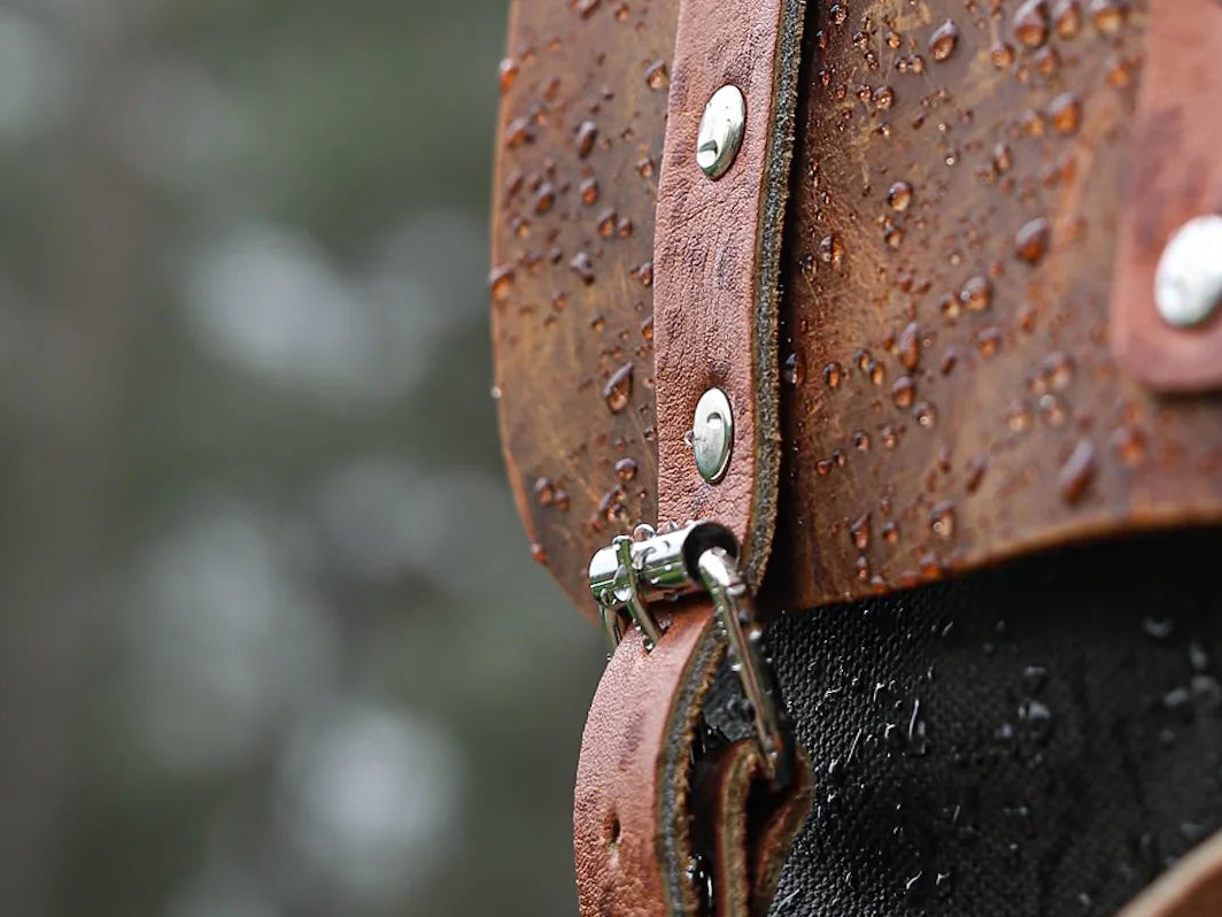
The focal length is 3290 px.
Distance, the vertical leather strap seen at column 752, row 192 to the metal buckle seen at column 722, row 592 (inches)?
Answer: 1.6 in
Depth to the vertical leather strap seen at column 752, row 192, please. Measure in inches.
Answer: 13.3 in
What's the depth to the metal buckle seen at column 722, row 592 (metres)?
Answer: 0.329 m
